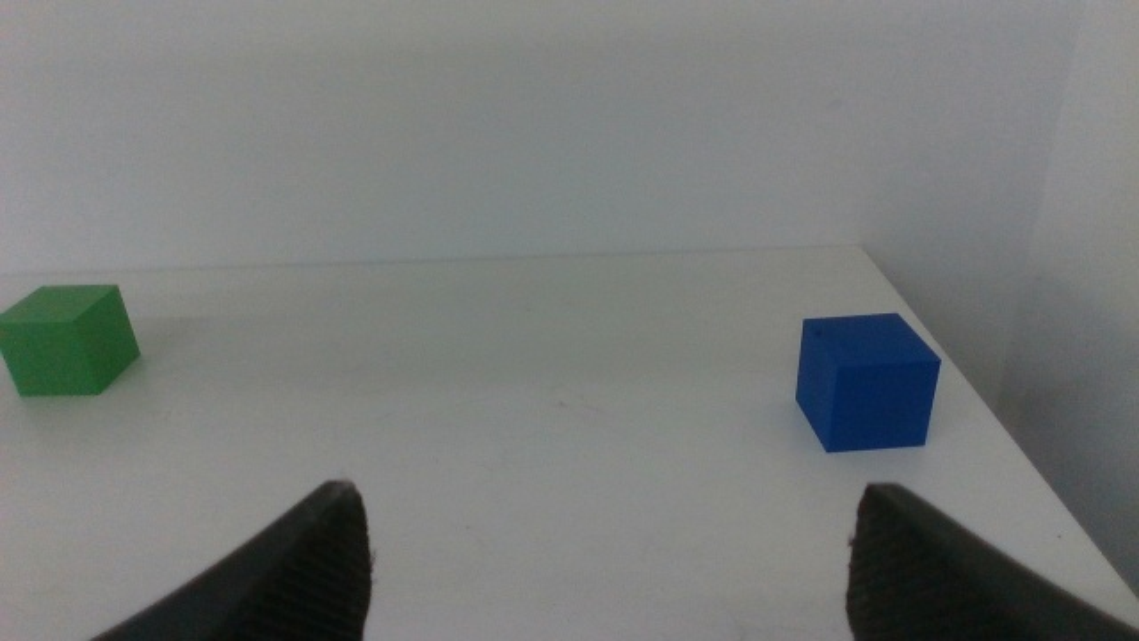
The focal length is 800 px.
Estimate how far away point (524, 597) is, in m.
0.325
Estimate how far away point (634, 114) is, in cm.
60.5
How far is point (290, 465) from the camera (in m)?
0.415
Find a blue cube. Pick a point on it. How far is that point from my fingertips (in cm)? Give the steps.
Where the fingertips would meet: pixel (607, 541), depth: about 11.9 cm
Blue cube: pixel (869, 378), depth: about 37.9 cm
Ahead = object depth - fingertip depth = 37.9 - 11.9 = 26.0 cm
Right of the fingertips: about 13.9 cm
Down from the fingertips: about -0.7 cm
Distance = sqrt(ahead^2 + right^2 + down^2) = sqrt(26.0^2 + 13.9^2 + (-0.7)^2) = 29.5 cm
